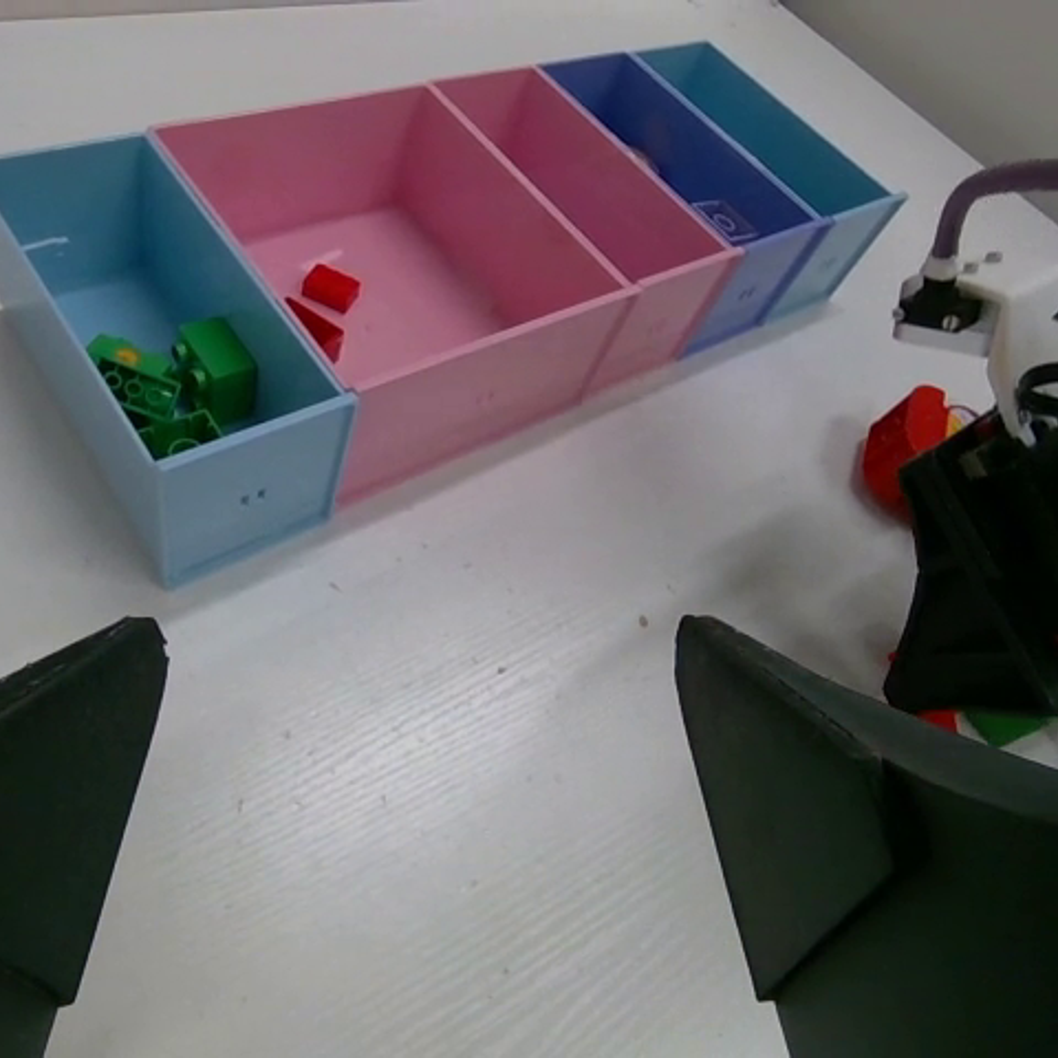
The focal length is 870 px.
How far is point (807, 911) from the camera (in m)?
0.096
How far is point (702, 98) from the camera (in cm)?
54.9
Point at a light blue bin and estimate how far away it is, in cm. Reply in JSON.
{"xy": [100, 243], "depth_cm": 38.4}
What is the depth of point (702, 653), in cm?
13.5
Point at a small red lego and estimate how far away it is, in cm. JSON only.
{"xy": [331, 287], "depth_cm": 42.1}
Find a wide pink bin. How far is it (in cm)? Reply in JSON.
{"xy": [488, 314], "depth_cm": 45.0}
